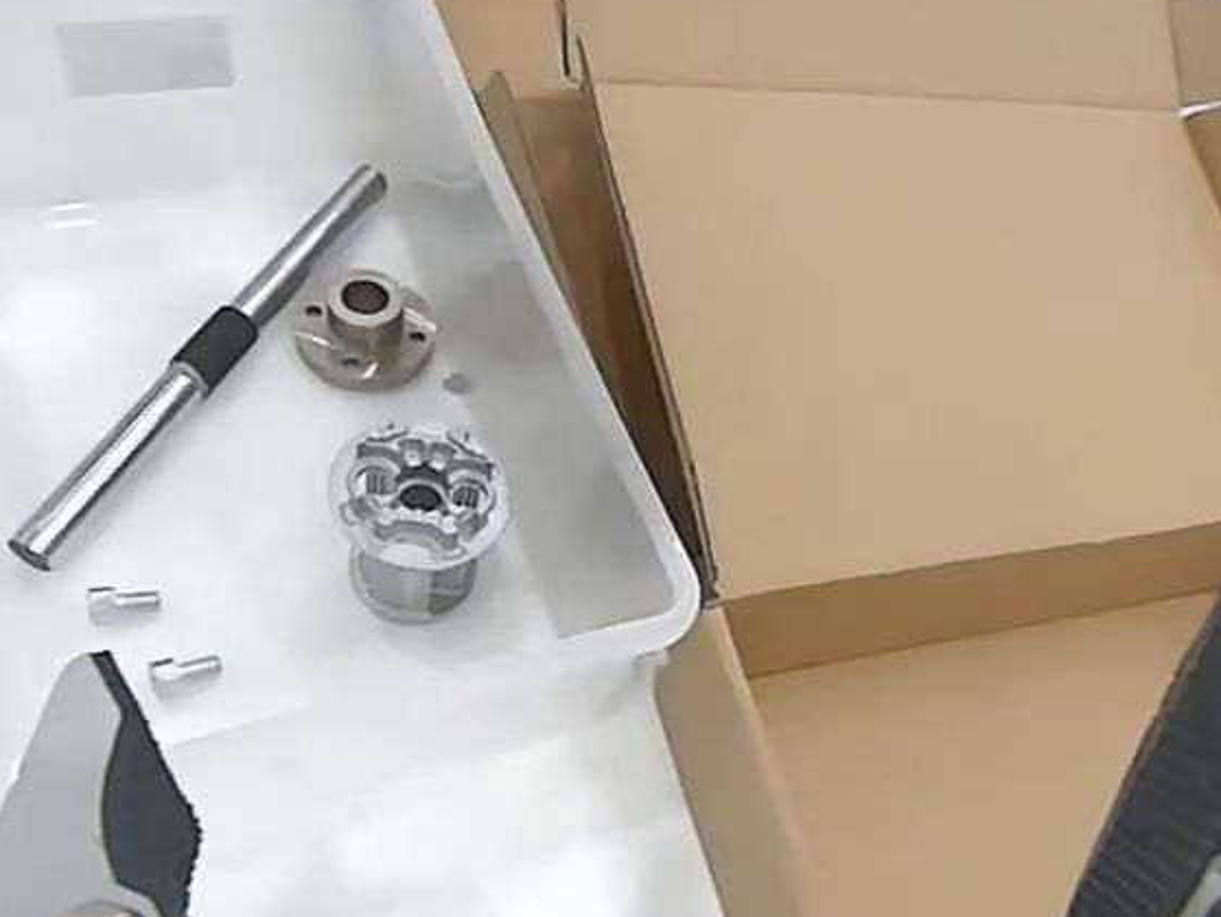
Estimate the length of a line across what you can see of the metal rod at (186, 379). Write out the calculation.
Physical span ≈ 20.8 cm
Edges: (23, 560), (375, 171)
Apparent span = √((375 - 23)² + (560 - 171)²) = 525 px
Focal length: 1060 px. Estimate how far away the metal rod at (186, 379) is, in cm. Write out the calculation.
Depth = focal length · physical span / apparent span = 1060 · 20.8 / 525 = 42.0 cm
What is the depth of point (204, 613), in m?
0.363
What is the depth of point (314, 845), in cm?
32.8
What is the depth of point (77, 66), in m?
0.400
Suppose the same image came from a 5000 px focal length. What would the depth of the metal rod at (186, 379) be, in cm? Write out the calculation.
Depth = focal length · physical span / apparent span = 5000 · 20.8 / 525 = 198.1 cm
